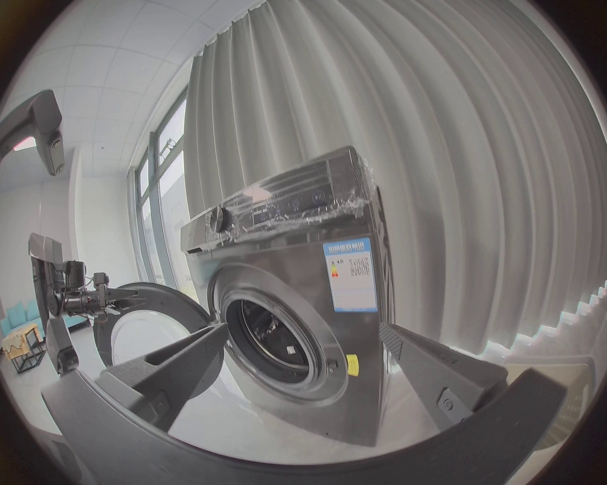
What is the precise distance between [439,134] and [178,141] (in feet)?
7.928

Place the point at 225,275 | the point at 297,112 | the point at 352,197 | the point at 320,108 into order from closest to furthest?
the point at 352,197 < the point at 225,275 < the point at 320,108 < the point at 297,112

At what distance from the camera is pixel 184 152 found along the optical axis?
99.2 cm

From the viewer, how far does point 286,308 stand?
0.309m

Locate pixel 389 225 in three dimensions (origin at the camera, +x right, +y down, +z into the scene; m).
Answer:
(0.304, -0.060, 0.538)

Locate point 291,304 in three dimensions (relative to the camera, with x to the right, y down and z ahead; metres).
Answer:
(-0.023, 0.117, 0.295)

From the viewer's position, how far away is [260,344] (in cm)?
51.1

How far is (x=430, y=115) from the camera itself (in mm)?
422

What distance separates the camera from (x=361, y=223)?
0.673 feet

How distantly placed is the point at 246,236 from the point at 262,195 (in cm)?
8.3

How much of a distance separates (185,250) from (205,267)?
133 millimetres

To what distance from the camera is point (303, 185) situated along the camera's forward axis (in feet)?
0.764

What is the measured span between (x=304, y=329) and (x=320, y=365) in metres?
0.096

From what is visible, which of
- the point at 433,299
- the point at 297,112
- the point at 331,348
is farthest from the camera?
the point at 297,112

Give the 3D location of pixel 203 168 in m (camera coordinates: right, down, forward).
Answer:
(-0.674, -0.493, 0.939)

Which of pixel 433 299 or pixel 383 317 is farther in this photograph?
pixel 433 299

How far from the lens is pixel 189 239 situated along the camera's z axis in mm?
440

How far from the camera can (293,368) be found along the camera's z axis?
0.441 meters

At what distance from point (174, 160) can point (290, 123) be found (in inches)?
75.29

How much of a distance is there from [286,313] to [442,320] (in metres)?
0.644

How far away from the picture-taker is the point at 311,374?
30.8cm

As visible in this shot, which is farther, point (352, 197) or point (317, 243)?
point (317, 243)

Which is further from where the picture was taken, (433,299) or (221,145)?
(221,145)
